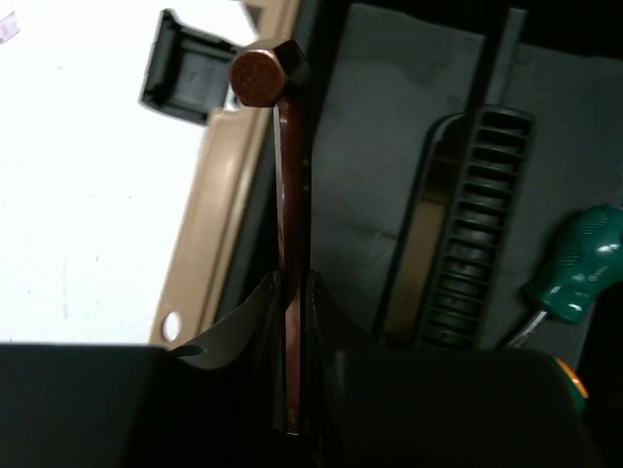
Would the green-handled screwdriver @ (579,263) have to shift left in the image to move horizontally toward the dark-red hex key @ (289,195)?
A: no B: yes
B
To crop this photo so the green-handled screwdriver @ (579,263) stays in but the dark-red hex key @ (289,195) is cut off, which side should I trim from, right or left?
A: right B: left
B
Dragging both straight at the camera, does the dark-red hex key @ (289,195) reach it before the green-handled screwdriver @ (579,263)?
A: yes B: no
A
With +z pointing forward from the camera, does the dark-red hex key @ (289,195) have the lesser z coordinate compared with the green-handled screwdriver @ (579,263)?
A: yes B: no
A
